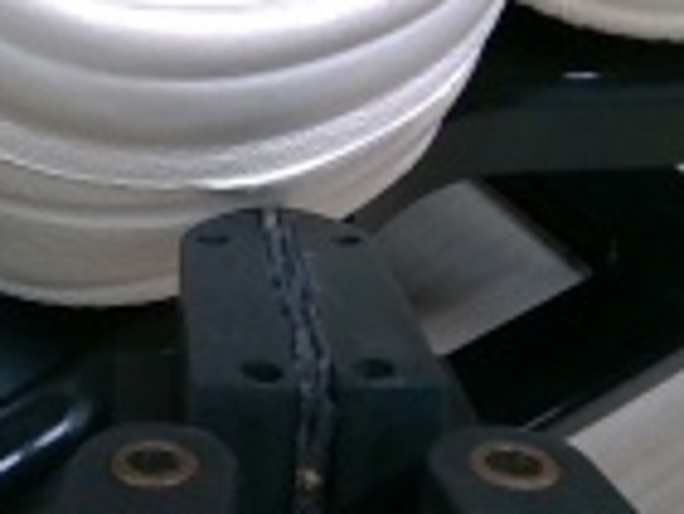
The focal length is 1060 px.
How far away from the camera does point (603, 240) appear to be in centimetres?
29.7

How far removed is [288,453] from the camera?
8.0 centimetres

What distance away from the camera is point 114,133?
96 mm

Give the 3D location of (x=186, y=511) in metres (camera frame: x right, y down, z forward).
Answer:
(-0.010, 0.016, 0.066)

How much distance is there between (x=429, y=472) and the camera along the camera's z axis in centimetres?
7.4

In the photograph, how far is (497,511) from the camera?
7.0 centimetres

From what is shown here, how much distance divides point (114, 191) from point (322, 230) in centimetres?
2.1

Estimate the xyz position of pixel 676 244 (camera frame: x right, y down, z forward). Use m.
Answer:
(0.086, -0.003, 0.293)

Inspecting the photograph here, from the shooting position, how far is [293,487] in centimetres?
8.1

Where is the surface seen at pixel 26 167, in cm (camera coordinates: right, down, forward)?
(-3.0, -0.9, 9.8)

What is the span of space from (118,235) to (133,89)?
0.90 inches

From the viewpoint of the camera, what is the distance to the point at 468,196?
320 mm

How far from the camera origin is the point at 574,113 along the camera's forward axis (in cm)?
17.5

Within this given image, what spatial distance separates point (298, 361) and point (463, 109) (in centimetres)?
9.3

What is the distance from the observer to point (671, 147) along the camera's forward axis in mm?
188

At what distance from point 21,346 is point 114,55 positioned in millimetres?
45
